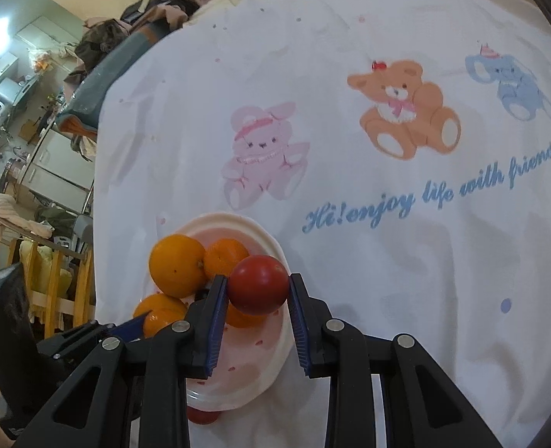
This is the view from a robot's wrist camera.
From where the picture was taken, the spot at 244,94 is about 12.1 inches away.
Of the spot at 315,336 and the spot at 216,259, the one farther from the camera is the spot at 216,259.
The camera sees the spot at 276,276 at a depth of 4.2 inches.
